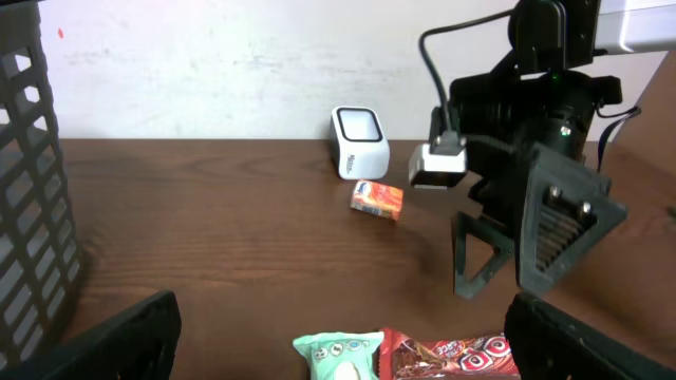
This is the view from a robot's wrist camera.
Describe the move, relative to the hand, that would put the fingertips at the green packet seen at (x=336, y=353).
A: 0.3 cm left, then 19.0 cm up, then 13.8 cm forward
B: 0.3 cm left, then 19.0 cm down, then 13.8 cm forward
B
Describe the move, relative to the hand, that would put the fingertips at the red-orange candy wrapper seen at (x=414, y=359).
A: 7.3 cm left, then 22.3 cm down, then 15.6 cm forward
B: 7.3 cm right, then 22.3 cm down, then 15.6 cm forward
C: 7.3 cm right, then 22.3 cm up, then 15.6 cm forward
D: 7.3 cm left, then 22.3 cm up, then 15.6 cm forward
B
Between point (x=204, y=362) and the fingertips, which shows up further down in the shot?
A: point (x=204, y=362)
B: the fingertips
A
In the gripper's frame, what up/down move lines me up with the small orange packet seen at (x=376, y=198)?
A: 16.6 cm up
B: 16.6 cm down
B
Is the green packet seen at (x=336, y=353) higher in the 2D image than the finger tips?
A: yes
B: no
B
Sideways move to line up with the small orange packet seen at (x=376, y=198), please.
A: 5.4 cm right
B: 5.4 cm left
A
